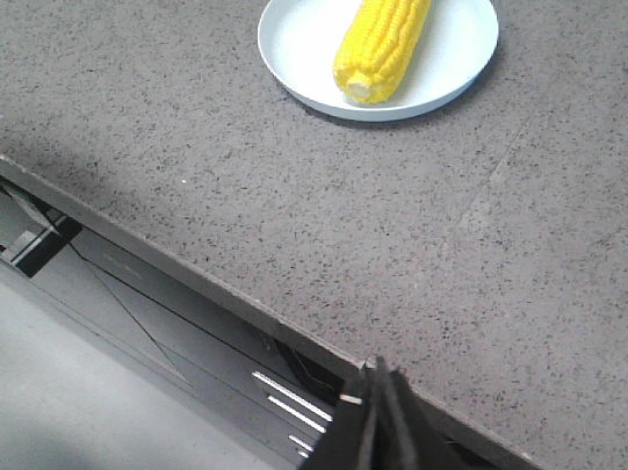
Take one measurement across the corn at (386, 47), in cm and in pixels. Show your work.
Real size ≈ 4.8 cm
Edge pixels: (347, 32), (411, 57)
Size in pixels = √((411 − 347)² + (57 − 32)²) = 69 px
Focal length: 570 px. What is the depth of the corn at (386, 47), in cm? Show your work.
Distance from the camera = focal length × real size ÷ size in pixels = 570 × 4.8 ÷ 69 = 39.7 cm
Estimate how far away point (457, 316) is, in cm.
33.2
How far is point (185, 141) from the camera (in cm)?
41.3
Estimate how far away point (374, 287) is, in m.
0.34
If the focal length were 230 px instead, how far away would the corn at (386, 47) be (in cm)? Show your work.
Distance from the camera = focal length × real size ÷ size in pixels = 230 × 4.8 ÷ 69 = 16.0 cm
